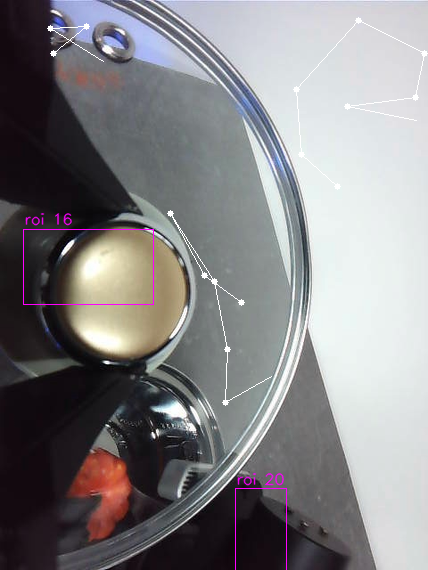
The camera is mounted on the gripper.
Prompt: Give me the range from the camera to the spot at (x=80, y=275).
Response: 4.0 inches.

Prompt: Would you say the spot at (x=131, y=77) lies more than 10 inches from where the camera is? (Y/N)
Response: Y.

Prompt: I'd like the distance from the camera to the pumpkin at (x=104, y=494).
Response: 14.2 inches.

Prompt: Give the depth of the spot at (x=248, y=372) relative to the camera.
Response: 28.0 inches.

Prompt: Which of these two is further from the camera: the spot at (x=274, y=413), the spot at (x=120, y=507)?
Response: The spot at (x=120, y=507).

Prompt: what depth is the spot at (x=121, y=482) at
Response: 14.8 inches.

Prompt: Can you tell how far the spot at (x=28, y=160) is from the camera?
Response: 3.2 inches.

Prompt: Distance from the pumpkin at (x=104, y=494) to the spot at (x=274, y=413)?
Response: 9.8 inches.

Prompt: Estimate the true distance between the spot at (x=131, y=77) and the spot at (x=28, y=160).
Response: 25.6 inches.

